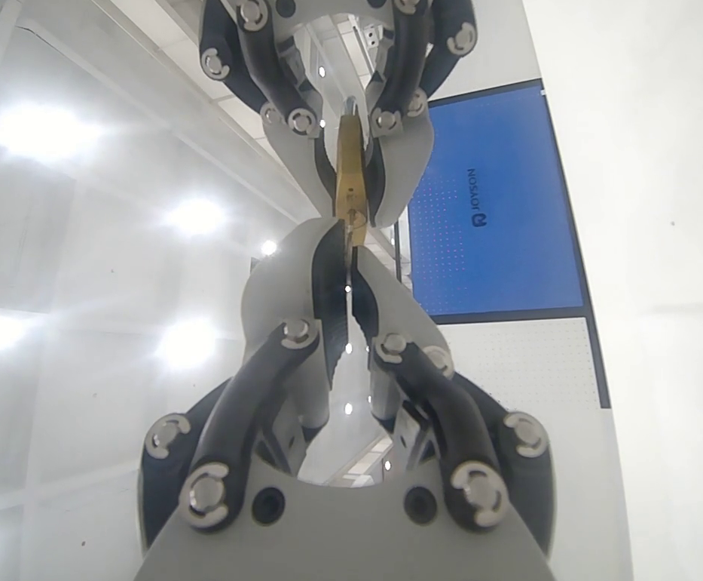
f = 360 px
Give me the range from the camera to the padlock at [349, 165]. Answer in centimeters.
approximately 12.0 centimeters
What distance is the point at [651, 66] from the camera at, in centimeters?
approximately 22.9 centimeters
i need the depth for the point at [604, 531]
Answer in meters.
approximately 1.785 meters
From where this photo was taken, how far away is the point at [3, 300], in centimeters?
approximately 345.1 centimeters
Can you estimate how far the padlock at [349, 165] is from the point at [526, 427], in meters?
approximately 0.092 meters
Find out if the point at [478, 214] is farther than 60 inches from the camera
yes
